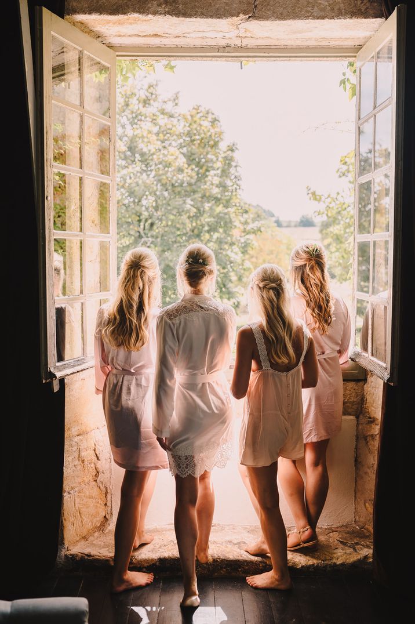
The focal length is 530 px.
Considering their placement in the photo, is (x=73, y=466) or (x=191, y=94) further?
(x=191, y=94)

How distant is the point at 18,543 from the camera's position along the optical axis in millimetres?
2414

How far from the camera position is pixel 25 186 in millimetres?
2314

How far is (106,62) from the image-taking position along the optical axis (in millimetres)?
2809

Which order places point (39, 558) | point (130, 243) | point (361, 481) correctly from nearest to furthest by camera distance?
point (39, 558) → point (361, 481) → point (130, 243)

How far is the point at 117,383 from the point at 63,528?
0.83 metres

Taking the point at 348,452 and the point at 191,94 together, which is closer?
the point at 348,452

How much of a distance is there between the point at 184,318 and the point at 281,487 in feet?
3.80

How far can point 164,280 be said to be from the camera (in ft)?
33.5

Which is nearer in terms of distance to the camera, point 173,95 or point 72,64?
point 72,64

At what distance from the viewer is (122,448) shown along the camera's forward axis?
2.47 metres

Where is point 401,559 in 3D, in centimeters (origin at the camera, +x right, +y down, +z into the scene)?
(88, 113, 239)

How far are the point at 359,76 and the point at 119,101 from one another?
25.9 feet

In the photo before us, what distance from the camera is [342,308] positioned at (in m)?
2.72

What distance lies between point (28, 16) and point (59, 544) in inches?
97.9

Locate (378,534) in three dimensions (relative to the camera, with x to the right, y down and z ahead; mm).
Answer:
(806, 1053, 2482)

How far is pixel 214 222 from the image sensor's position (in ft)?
33.0

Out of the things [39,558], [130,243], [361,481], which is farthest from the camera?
[130,243]

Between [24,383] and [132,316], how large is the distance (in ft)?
1.87

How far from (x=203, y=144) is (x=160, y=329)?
8560 mm

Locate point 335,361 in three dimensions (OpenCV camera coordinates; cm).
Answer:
(67, 26, 276)

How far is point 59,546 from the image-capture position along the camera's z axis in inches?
104

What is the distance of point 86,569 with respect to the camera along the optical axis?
8.68ft
